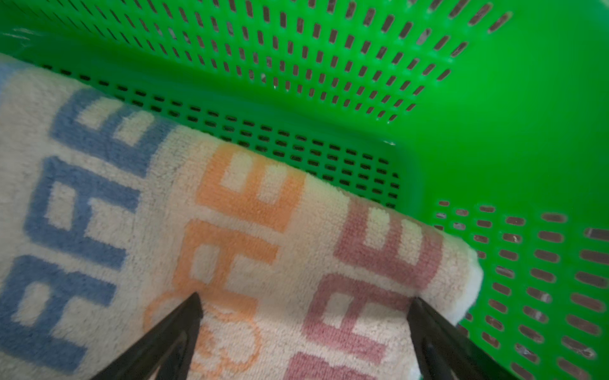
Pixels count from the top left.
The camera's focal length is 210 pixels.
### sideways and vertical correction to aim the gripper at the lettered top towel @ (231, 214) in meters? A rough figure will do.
left by 0.03 metres, then up by 0.04 metres

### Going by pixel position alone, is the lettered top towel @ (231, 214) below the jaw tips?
no

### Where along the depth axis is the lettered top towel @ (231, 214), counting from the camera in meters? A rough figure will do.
around 0.09 metres

